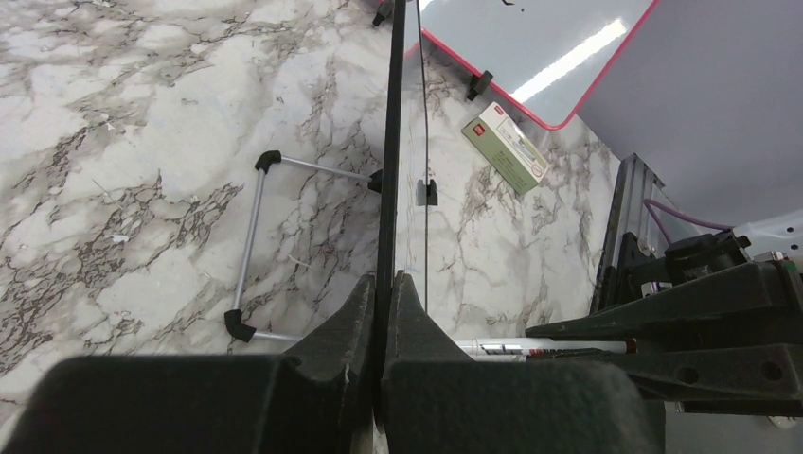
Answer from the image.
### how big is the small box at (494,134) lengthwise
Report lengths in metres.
It's 0.108 m long.

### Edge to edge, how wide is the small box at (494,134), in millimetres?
About 54 mm across.

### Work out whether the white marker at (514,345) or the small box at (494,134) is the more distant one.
The small box is deeper.

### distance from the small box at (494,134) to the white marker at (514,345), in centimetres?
It's about 31.1 cm.

